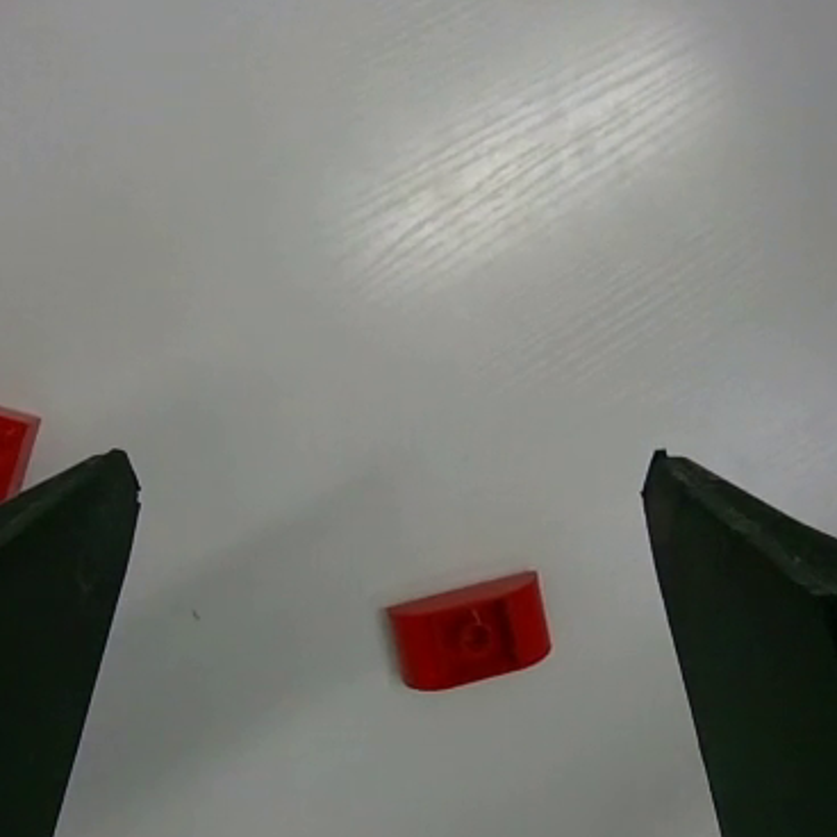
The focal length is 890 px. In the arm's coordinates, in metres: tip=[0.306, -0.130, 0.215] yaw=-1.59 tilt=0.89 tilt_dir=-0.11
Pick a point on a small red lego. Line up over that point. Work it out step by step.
Small red lego: at (476, 633)
Going straight down, the gripper lands at: (348, 416)
Offset right in the image ≈ 0.050 m
Offset up in the image ≈ -0.084 m
Image right, in the arm's axes = (cos(yaw), sin(yaw)) = (cos(-1.59), sin(-1.59)) = (-0.019, -1.000)
Image up, in the arm's axes = (-sin(yaw), cos(yaw)) = (1.000, -0.019)
Move = offset right × image right + offset up × image up = 0.050 × (-0.019, -1.000) + (-0.084) × (1.000, -0.019) = (-0.085, -0.048) m
New position = tip + move = (0.306, -0.130) + (-0.085, -0.048) = (0.221, -0.178) m
Length of the move = √((-0.085)² + (-0.048)²) = 0.098 m
Lined up before moving (within 0.02 m)? 0.098 ≥ 0.02, so no
